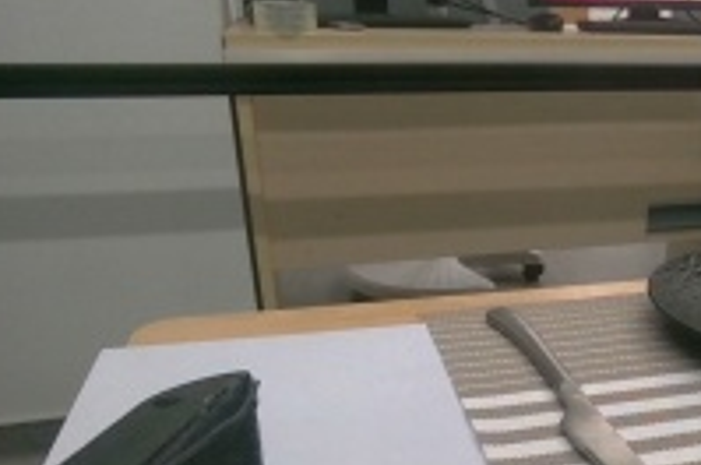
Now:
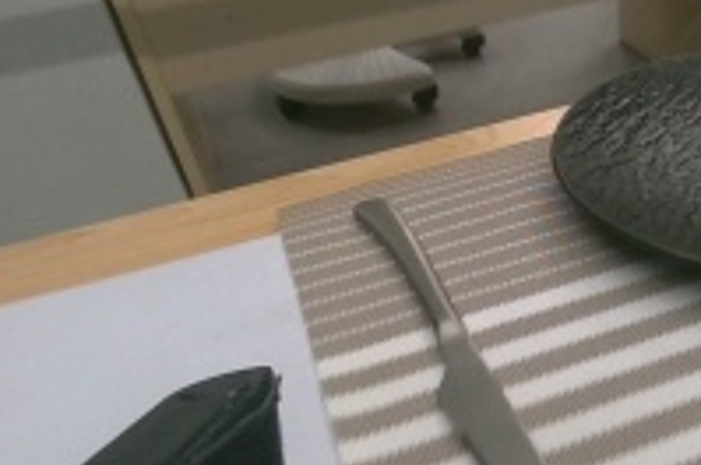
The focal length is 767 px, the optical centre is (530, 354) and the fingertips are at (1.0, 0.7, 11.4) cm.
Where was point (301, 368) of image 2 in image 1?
[449, 401]
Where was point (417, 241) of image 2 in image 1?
[539, 337]
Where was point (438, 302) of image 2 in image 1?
[558, 374]
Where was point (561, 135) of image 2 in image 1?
[654, 280]
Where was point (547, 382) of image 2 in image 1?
[645, 429]
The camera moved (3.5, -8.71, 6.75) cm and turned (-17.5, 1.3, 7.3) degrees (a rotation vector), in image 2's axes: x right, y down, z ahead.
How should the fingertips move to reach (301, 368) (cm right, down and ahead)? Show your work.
Match in image 1: (449, 401)
Lens distortion: small
Without the rotation = (449, 401) rotated by (17.5, -1.3, -7.3) degrees = (420, 175)
Disparity in y = 175 − 368 = -193 px
Pixels from centre = 175 − 354 = -179 px
Depth = (focal length × move down − pixels from centre × move ahead) / disparity = (767 × (-8.71) − (-179) × 6.75) / (-193) = (-6680.57 − (-1208.25)) / (-193) = -5472.32 / (-193) = 28.4 cm
Right of the camera = (x − centre x) × depth / focal length = (301 − 530) × 28.4 / 767 = -8.5 cm
Down from the camera = (y − centre y) × depth / focal length = (368 − 354) × 28.4 / 767 = 0.5 cm
Offset = (right, down, depth) − fingertips = (-8.5, 0.5, 28.4) − (1.0, 0.7, 11.4) = (-9.5, -0.2, 17.0) cm
Between the fingers? no
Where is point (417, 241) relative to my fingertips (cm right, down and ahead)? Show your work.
Match in image 1: (539, 337)
Lens distortion: small
Without the rotation = (539, 337) rotated by (17.5, -1.3, -7.3) degrees = (504, 94)
Disparity in y = 94 − 241 = -147 px
Pixels from centre = 94 − 354 = -260 px
Depth = (focal length × move down − pixels from centre × move ahead) / disparity = (767 × (-8.71) − (-260) × 6.75) / (-147) = (-6680.57 − (-1755)) / (-147) = -4925.57 / (-147) = 33.5 cm
Right of the camera = (x − centre x) × depth / focal length = (417 − 530) × 33.5 / 767 = -4.9 cm
Down from the camera = (y − centre y) × depth / focal length = (241 − 354) × 33.5 / 767 = -4.9 cm
Offset = (right, down, depth) − fingertips = (-4.9, -4.9, 33.5) − (1.0, 0.7, 11.4) = (-5.9, -5.6, 22.1) cm
Between the fingers? no
